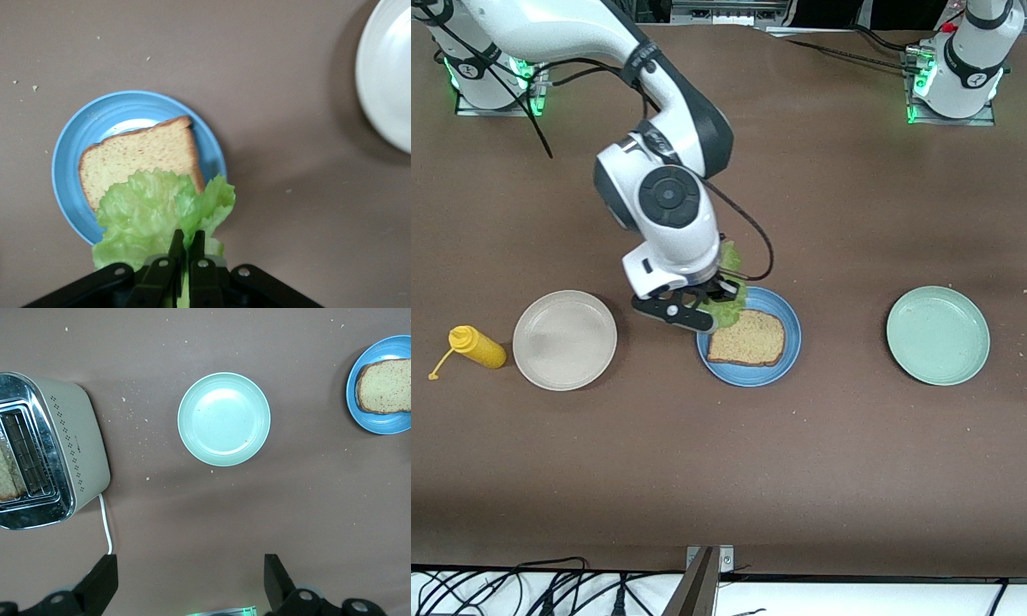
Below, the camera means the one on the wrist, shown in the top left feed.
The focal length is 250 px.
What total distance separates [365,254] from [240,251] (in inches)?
6.13

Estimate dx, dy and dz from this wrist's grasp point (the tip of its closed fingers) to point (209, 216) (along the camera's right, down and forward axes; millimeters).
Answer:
(13, -19, 1)

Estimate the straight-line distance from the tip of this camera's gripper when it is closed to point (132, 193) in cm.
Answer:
5.6

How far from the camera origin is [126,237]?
0.16m

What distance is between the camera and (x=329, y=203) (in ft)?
0.98

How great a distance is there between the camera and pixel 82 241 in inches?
12.98

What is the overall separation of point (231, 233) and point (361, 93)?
8.56 inches

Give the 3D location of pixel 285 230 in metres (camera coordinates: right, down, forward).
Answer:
(0.097, 0.094, 0.308)

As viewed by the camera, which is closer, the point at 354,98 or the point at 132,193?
the point at 132,193

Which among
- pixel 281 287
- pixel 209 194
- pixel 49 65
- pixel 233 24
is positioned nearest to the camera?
pixel 281 287

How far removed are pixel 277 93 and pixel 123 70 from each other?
7.10 inches

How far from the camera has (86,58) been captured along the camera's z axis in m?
0.29

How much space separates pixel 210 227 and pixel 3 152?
307 mm

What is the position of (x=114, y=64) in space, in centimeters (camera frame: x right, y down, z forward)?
(-10.9, -10.6, 28.9)

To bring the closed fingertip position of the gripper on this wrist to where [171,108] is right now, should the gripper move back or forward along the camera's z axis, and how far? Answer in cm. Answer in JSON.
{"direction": "forward", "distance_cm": 11.2}

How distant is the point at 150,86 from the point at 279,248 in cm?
25.4

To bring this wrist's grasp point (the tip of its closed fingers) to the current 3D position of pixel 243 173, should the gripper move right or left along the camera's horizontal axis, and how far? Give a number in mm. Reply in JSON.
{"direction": "right", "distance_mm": 55}

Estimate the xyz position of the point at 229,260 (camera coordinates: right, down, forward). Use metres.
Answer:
(0.029, 0.137, 0.320)

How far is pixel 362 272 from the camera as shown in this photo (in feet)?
1.02

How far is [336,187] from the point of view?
294 mm

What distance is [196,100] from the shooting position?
290 mm

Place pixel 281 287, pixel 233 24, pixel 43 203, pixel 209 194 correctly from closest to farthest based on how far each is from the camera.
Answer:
1. pixel 281 287
2. pixel 209 194
3. pixel 233 24
4. pixel 43 203

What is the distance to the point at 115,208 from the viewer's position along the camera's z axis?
17.7cm

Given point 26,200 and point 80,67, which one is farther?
point 26,200

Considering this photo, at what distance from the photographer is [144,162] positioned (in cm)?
27.6

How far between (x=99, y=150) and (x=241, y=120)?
16.6 centimetres
